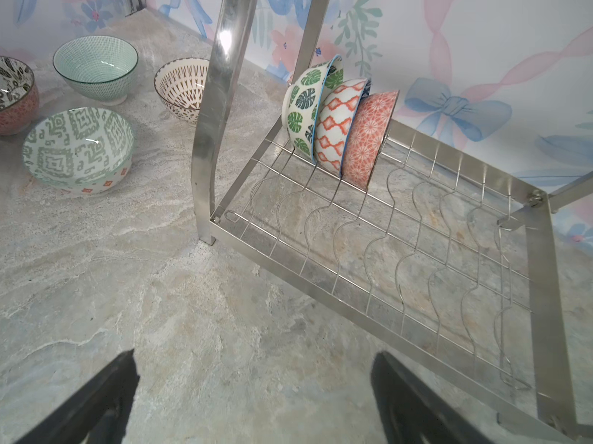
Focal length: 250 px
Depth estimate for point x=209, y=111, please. 17.5 centimetres
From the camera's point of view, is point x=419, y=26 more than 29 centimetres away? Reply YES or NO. YES
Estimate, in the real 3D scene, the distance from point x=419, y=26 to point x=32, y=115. 55.6 centimetres
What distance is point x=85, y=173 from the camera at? 28.6 centimetres
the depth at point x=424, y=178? 46.4 centimetres
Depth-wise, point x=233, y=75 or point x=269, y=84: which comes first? point x=233, y=75
